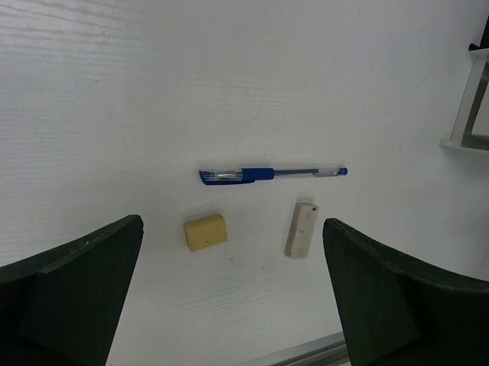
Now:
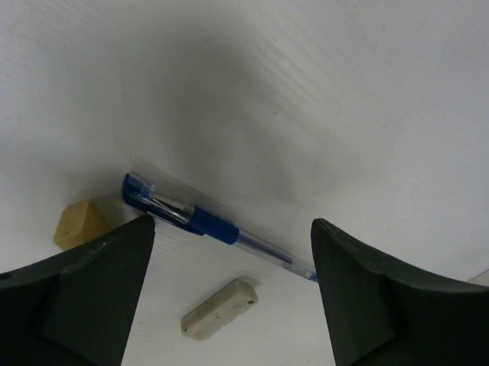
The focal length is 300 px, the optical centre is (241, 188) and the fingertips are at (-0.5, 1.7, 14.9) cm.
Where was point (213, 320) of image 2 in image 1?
[301, 235]
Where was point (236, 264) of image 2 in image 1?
[288, 191]
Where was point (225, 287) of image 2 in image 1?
[293, 211]
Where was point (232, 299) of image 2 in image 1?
[302, 212]
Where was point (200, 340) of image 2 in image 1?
[304, 258]
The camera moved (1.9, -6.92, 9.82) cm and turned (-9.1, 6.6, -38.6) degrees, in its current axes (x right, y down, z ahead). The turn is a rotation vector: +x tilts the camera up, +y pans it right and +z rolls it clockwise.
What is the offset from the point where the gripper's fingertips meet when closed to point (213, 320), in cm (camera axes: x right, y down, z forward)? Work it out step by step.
Same point in image 1: (301, 235)
Lens distortion: small
Corrected for the turn = (301, 235) rotated by (9.1, -6.6, 38.6) degrees = (242, 205)
Parallax in y = 205 - 320 = -115 px
Pixels from centre = 205 - 188 = 17 px
Depth = (focal length * move down - pixels from centre * move ahead) / parallax = (300 * (-6.92) - 17 * 9.82) / (-115) = (-2076 - 166.94) / (-115) = -2242.94 / (-115) = 19.5 cm
Right of the camera = (x - centre x) * depth / focal length = (213 - 241) * 19.5 / 300 = -1.8 cm
Down from the camera = (y - centre y) * depth / focal length = (320 - 188) * 19.5 / 300 = 8.6 cm
Offset = (right, down, depth) - fingertips = (-1.8, 8.6, 19.5) - (-0.5, 1.7, 14.9) = (-1.3, 6.9, 4.6) cm
Between the fingers? no
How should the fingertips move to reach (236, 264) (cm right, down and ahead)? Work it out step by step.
Same point in image 1: (288, 191)
Lens distortion: small
Corrected for the turn = (288, 191) rotated by (9.1, -6.6, 38.6) degrees = (259, 164)
Parallax in y = 164 - 264 = -100 px
Pixels from centre = 164 - 188 = -24 px
Depth = (focal length * move down - pixels from centre * move ahead) / parallax = (300 * (-6.92) - (-24) * 9.82) / (-100) = (-2076 - (-235.68)) / (-100) = -1840.32 / (-100) = 18.4 cm
Right of the camera = (x - centre x) * depth / focal length = (236 - 241) * 18.4 / 300 = -0.3 cm
Down from the camera = (y - centre y) * depth / focal length = (264 - 188) * 18.4 / 300 = 4.7 cm
Offset = (right, down, depth) - fingertips = (-0.3, 4.7, 18.4) - (-0.5, 1.7, 14.9) = (0.2, 3.0, 3.5) cm
Between the fingers? no
